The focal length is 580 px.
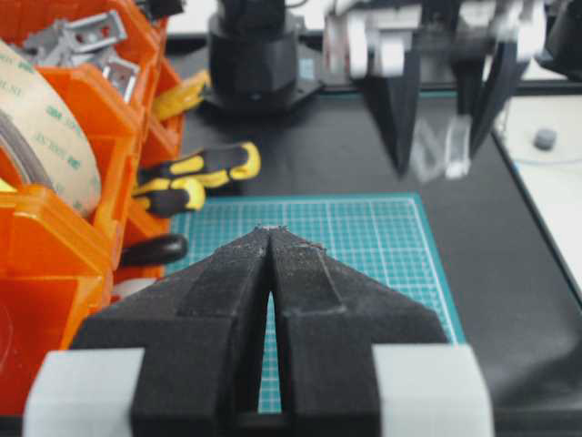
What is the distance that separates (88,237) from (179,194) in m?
0.151

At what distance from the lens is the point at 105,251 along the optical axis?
263 mm

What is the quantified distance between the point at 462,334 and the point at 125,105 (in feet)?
1.205

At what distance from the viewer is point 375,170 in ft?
2.306

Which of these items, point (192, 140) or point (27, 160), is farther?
point (192, 140)

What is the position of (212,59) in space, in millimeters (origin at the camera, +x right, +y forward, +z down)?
(-92, 783, -210)

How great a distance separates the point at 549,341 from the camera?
52.8 centimetres

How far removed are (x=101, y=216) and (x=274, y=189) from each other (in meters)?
0.406

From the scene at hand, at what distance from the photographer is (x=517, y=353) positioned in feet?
1.700

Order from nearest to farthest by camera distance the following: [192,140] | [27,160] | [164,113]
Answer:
1. [27,160]
2. [164,113]
3. [192,140]

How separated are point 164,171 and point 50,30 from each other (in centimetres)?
12.0

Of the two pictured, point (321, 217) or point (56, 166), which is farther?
point (321, 217)

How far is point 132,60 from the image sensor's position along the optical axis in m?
0.407

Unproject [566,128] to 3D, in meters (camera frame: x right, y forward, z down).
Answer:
(0.385, 0.777, -0.116)

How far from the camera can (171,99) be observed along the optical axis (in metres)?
0.513

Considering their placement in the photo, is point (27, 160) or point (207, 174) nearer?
point (27, 160)

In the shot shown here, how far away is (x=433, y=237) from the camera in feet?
2.040

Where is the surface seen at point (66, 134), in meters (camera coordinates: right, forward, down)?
(-0.093, 0.252, -0.035)

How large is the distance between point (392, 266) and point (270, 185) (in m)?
0.178

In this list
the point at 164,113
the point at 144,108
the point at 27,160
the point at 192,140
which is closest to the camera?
the point at 27,160

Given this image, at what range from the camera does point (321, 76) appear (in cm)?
82.2

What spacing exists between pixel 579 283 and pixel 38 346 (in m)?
0.512

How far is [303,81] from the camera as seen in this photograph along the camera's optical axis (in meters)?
0.811
